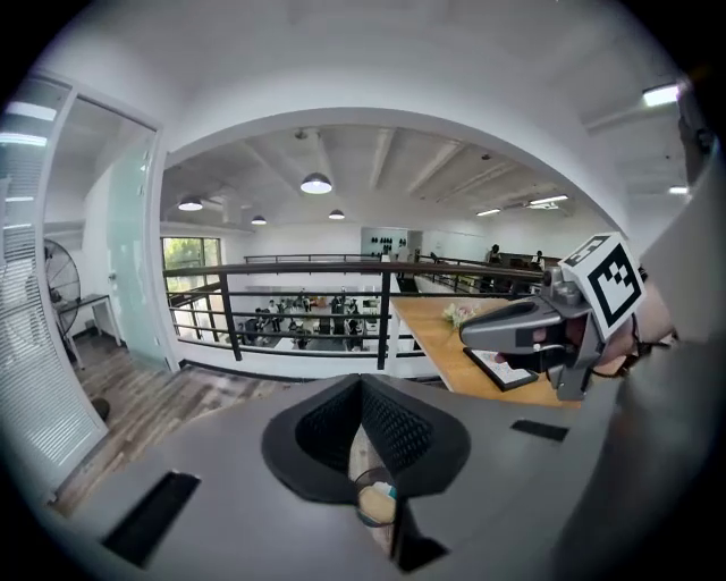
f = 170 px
Input: Out of the surface at (346, 175) and the surface at (351, 144), which is closer in? Use a full sentence.
Output: In this photo, of the surface at (346, 175) and the surface at (351, 144), the one closer to the camera is the surface at (351, 144).
Input: The surface at (346, 175) to the surface at (422, 216), how far? Use a full sentence.
Output: In the real scene, the surface at (346, 175) and the surface at (422, 216) are separated by 3.3 m, point to point.
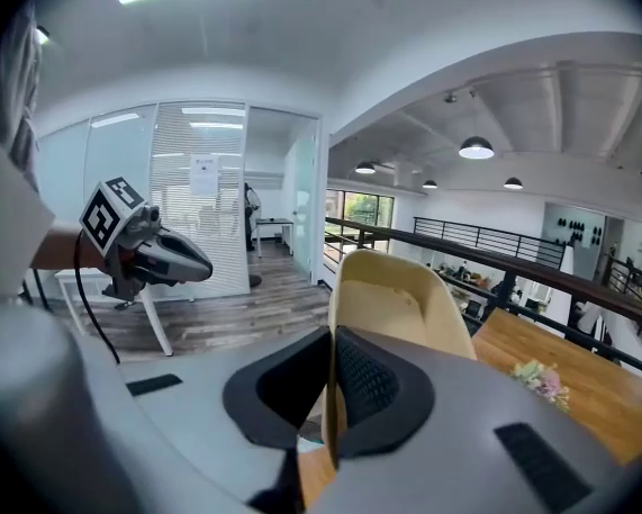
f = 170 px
Input: Out of the surface at (440, 185) and the surface at (453, 126), which is closer in? Use a full sentence.
Output: In this photo, of the surface at (440, 185) and the surface at (453, 126), the one closer to the camera is the surface at (453, 126).
Input: The surface at (453, 126) to the surface at (262, 117), how far? Use a full sentence.
Output: In the real scene, the surface at (453, 126) and the surface at (262, 117) are separated by 4.3 m, point to point.
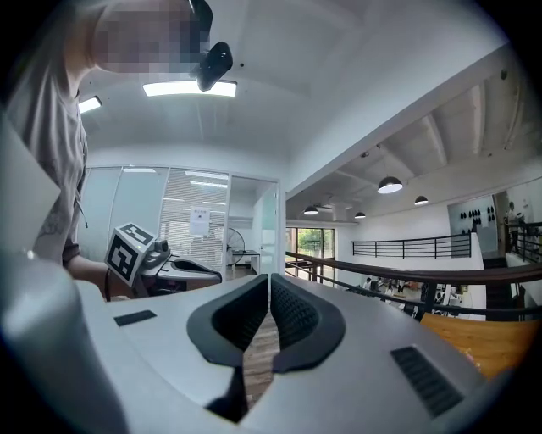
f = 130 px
Input: Out of the surface at (272, 145) and the surface at (358, 109), which is closer in? Use a full sentence.
Output: In this photo, of the surface at (272, 145) and the surface at (358, 109), the one closer to the camera is the surface at (358, 109).
Input: The surface at (237, 113) to the surface at (301, 125), how far? Use a full sentence.
Output: In the real scene, the surface at (237, 113) and the surface at (301, 125) are separated by 1.3 m, point to point.
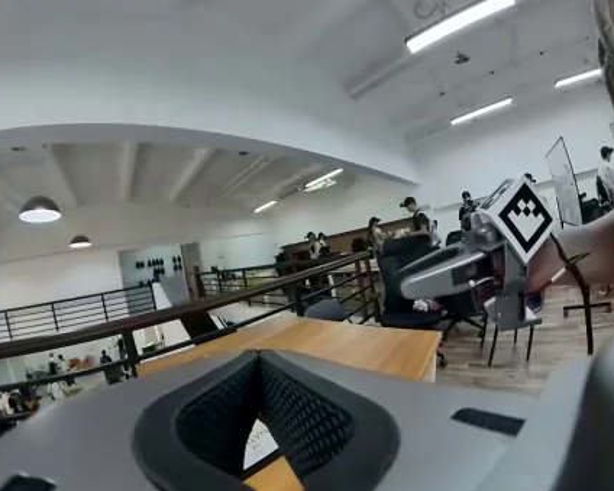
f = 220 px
Input: Out of the surface at (398, 105) and the surface at (188, 358), which is closer in? Use a full sentence.
Output: In this photo, of the surface at (398, 105) and the surface at (188, 358), the one closer to the camera is the surface at (188, 358).
Input: The surface at (271, 64) to the surface at (77, 306), how far? Use a full sentence.
Output: In the real scene, the surface at (271, 64) and the surface at (77, 306) are separated by 7.0 m, point to point.
